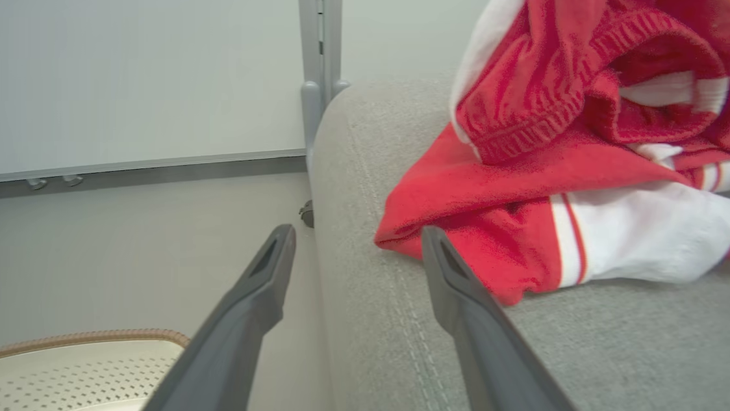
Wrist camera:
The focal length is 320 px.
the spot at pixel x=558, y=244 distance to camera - 169 millimetres
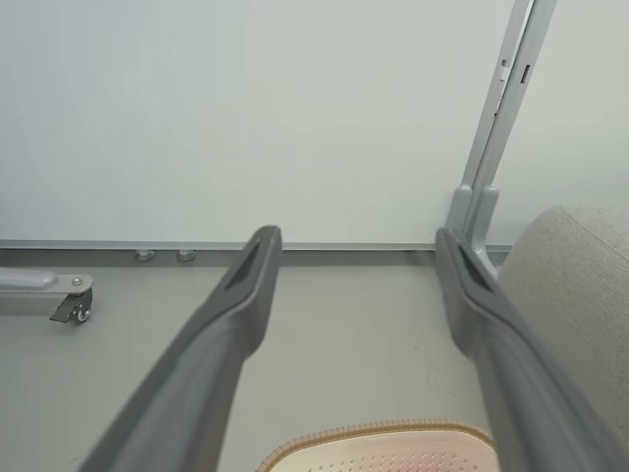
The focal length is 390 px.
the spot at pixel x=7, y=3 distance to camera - 560 millimetres
